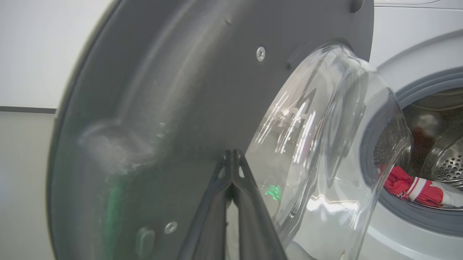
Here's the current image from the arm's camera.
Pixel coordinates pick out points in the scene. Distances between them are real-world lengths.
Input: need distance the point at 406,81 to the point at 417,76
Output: 1.7 centimetres
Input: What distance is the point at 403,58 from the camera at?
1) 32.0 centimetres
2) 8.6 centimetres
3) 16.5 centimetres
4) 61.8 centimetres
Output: 1) 32.0 centimetres
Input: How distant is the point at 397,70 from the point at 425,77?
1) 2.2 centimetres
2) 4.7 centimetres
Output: 2) 4.7 centimetres
